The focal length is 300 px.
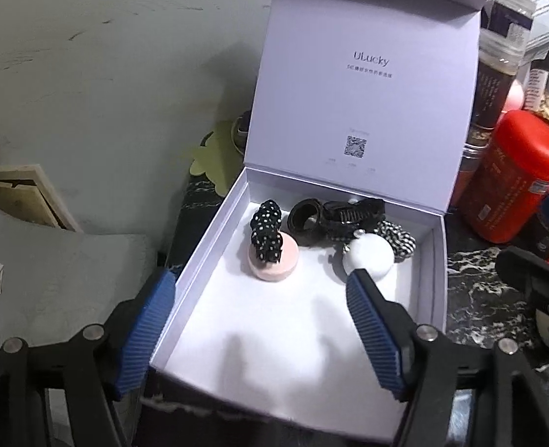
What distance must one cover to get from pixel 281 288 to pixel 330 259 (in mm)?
62

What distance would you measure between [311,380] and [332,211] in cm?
16.3

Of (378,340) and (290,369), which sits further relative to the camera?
(290,369)

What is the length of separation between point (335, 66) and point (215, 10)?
0.202 meters

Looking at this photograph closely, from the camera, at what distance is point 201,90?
1.395 feet

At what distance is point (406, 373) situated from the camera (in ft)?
0.225

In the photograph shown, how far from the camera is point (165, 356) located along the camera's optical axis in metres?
0.239

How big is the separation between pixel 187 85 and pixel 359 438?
0.500 meters

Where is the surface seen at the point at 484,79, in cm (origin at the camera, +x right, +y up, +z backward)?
(22.3, 14.1, -23.2)

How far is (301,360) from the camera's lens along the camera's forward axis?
255mm

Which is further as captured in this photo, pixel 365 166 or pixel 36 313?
pixel 36 313

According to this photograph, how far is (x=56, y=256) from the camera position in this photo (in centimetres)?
60.6

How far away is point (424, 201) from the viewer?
286mm

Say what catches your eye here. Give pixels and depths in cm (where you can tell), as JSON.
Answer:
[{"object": "pink round compact", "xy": [279, 265], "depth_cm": 29.0}, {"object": "black hair tie", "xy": [304, 221]}, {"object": "checkered scrunchie", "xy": [397, 238], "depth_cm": 29.8}, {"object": "white round case", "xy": [368, 258], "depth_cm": 28.0}, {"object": "polka-dot scrunchie", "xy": [267, 236], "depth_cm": 26.8}]

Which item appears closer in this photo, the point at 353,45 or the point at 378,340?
the point at 378,340

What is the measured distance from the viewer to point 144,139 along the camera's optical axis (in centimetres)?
49.9

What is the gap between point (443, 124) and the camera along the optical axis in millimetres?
254

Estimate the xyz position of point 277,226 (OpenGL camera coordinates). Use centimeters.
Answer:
(0.3, -0.3, -30.3)
